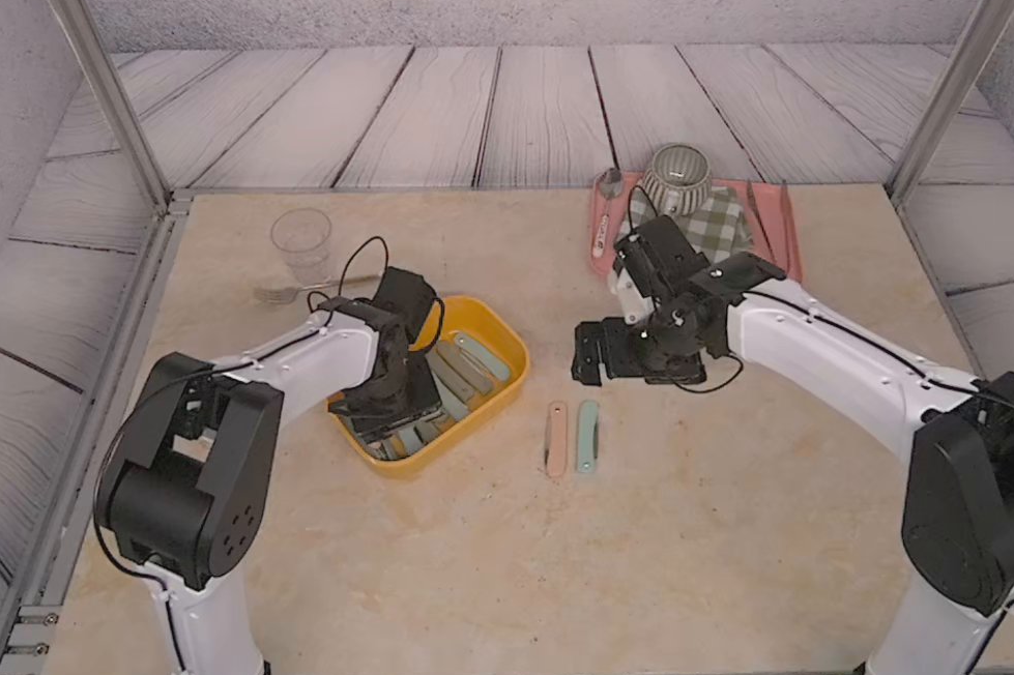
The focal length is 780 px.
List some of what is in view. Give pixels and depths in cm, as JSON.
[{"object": "pink folding fruit knife", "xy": [555, 446], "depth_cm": 95.1}, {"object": "striped ceramic cup", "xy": [677, 176], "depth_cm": 122.1}, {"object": "clear plastic cup", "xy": [306, 234], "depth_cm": 112.5}, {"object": "pink handled spoon", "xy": [610, 180], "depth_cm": 123.1}, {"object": "wooden handled spoon", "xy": [285, 295], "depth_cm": 110.2}]
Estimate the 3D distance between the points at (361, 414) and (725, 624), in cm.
44.7
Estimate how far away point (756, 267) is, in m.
0.66
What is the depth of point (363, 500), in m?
0.91
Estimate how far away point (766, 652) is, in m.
0.81
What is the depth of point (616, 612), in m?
0.83
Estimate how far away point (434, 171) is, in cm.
124.6
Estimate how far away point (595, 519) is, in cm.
89.8
